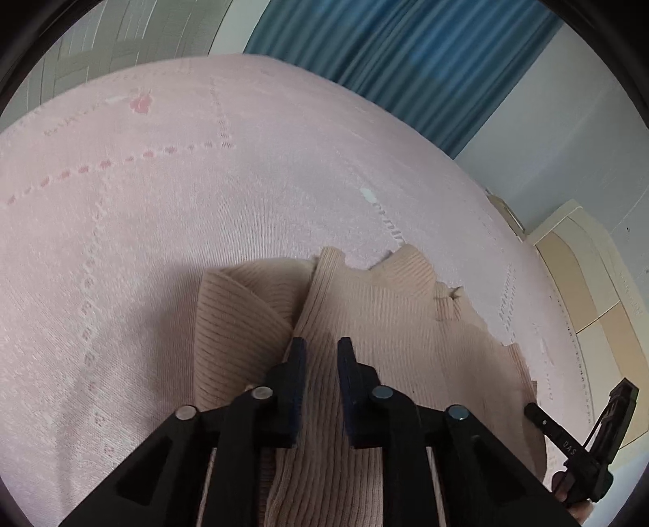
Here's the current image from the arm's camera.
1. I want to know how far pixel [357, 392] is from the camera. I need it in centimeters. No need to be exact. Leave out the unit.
8
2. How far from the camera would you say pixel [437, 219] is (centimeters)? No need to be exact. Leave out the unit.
42
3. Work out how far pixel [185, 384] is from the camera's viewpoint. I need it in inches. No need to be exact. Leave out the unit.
4
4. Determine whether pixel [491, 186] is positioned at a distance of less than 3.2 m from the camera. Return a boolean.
True
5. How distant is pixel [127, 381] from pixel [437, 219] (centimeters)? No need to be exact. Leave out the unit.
49
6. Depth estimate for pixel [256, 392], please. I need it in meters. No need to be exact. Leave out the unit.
0.07
